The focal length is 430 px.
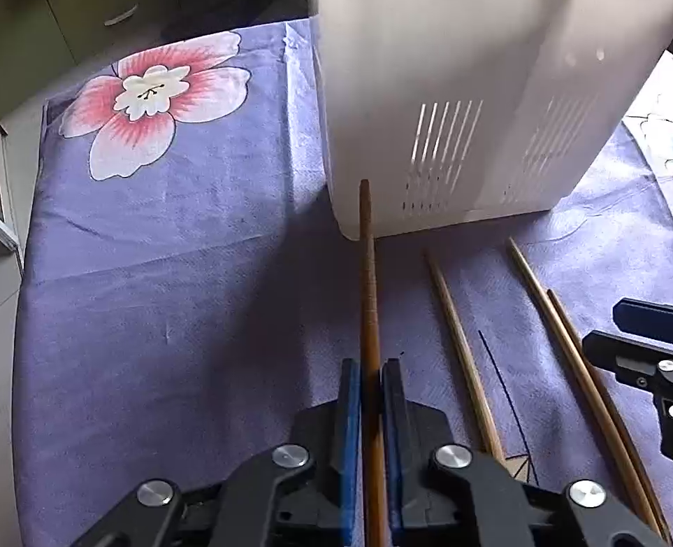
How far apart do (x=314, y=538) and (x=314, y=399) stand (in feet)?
0.40

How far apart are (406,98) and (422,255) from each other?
101 millimetres

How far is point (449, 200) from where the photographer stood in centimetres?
19.9

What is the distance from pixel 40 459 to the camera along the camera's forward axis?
17.5cm

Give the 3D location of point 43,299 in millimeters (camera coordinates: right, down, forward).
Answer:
(-177, 16, 215)

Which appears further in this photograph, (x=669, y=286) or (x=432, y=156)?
(x=669, y=286)

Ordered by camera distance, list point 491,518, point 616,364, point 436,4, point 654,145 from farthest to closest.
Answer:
point 654,145 → point 616,364 → point 436,4 → point 491,518

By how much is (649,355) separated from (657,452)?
0.07m

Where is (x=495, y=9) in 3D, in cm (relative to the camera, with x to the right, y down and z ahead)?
(4.5, -7.6, 10.1)

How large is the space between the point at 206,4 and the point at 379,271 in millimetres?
1787

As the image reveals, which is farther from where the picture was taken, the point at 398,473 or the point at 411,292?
the point at 411,292

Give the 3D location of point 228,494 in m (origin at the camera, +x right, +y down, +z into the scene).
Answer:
(-0.020, 0.040, 0.069)

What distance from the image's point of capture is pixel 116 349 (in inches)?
7.92

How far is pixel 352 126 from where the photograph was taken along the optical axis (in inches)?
5.66

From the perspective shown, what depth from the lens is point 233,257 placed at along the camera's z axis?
222mm

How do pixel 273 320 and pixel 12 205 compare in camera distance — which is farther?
pixel 12 205

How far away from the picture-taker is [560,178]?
19.6 cm

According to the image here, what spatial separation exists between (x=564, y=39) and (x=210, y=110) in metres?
0.23

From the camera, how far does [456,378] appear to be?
7.53 inches

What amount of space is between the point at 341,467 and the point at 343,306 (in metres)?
0.13

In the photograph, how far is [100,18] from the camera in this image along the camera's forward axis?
1.23 meters

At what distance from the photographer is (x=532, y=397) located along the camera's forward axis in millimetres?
185

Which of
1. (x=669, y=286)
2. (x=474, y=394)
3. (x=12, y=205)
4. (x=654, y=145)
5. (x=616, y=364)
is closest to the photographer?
(x=616, y=364)
